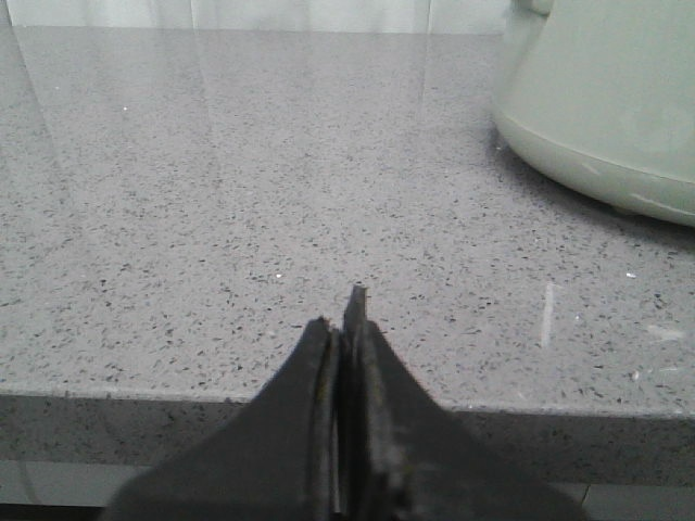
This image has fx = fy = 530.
The distance from the pot at (608,109) to the grey speckled counter at (249,217) is 19 cm.
When the grey speckled counter at (249,217) and the spot at pixel (71,370) are compared by distance to the camera, the closer is the spot at pixel (71,370).
Of the two, the pot at (608,109) and the spot at pixel (20,113), the farther is the spot at pixel (20,113).
